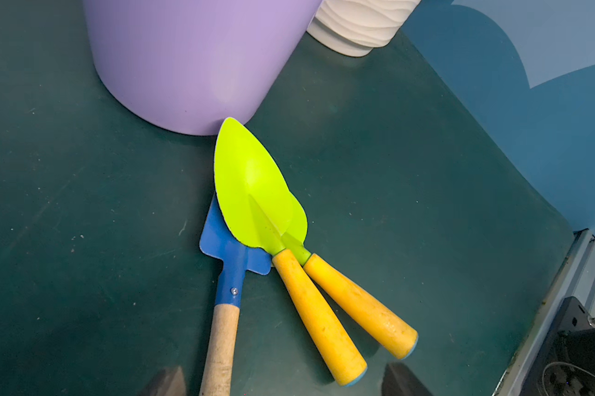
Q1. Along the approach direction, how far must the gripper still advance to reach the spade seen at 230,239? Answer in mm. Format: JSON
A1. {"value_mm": 127}

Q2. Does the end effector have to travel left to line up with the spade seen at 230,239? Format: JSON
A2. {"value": true}

